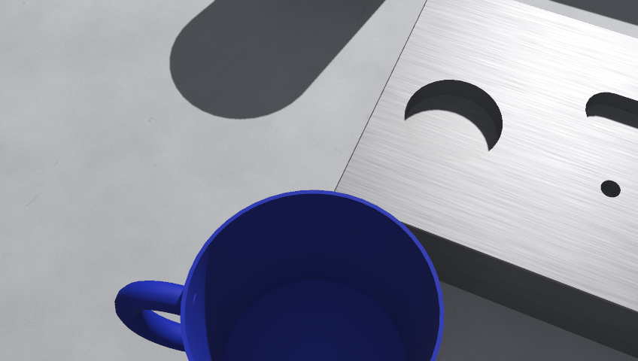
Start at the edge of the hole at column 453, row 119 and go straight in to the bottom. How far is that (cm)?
Approx. 1 centimetre.
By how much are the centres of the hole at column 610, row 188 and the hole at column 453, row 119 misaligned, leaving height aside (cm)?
Approx. 7 centimetres.
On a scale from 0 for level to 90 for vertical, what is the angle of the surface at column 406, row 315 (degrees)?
Approx. 86 degrees.
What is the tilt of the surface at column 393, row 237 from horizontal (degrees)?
Approx. 89 degrees.
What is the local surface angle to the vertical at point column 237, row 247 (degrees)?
Approx. 1 degree.
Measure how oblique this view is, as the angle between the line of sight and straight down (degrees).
Approx. 29 degrees.
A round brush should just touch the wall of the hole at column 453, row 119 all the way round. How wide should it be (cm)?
Approx. 4 centimetres.
